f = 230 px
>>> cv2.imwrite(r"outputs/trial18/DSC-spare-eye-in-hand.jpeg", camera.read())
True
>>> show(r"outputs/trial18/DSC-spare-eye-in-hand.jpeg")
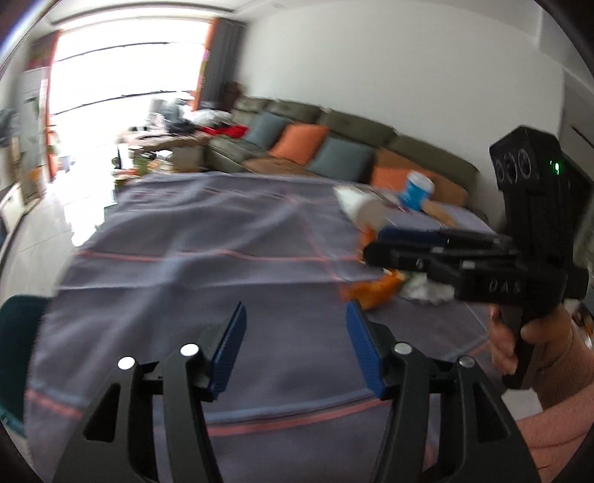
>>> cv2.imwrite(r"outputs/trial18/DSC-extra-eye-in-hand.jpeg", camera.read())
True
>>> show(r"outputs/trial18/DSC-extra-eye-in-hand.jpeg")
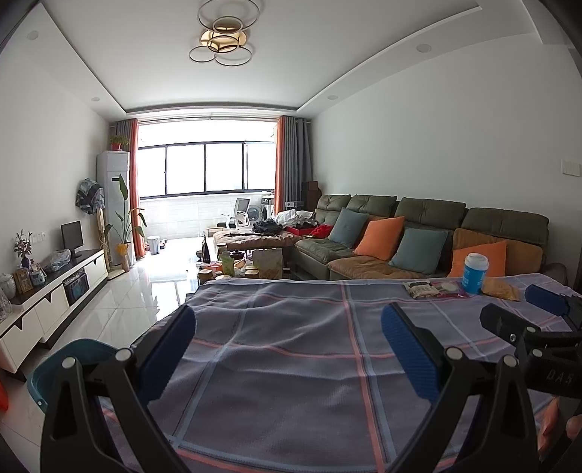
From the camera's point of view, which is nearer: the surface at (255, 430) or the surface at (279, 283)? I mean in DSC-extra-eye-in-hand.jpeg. The surface at (255, 430), it seems.
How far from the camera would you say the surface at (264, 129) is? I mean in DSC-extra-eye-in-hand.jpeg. Maybe 4299 mm.
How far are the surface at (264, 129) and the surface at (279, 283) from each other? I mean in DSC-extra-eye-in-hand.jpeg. approx 4493 mm
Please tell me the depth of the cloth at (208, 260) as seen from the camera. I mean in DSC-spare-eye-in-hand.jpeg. That's 195 mm.
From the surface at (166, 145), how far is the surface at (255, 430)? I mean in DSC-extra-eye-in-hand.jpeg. Just about 5160 mm.
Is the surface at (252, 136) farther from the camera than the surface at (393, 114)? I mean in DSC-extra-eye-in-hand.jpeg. Yes.
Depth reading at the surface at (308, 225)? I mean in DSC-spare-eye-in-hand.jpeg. I'd say 293 mm.
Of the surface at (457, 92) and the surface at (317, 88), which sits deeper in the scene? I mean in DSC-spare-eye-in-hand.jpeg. The surface at (317, 88), I'd say.
